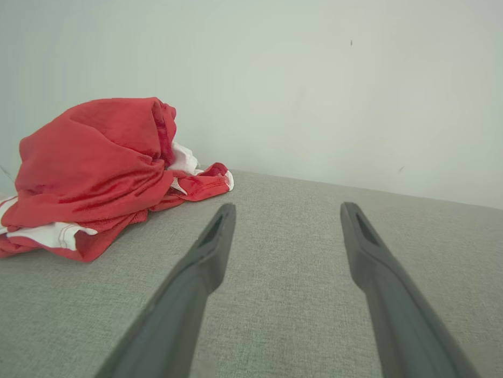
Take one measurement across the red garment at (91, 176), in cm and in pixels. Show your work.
True size ≈ 13.0 cm
Endpoints: (60, 115), (119, 231)
Size in pixels = √((119 - 60)² + (231 - 115)²) = 130 px
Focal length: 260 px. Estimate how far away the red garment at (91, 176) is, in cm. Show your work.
Distance from the camera = focal length × true size / size in pixels = 260 × 13.0 / 130 = 26.0 cm
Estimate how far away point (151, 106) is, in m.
0.324
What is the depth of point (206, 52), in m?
0.543
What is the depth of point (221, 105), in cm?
59.1
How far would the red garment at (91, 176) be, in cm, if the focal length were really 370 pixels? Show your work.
Distance from the camera = focal length × true size / size in pixels = 370 × 13.0 / 130 = 37.0 cm
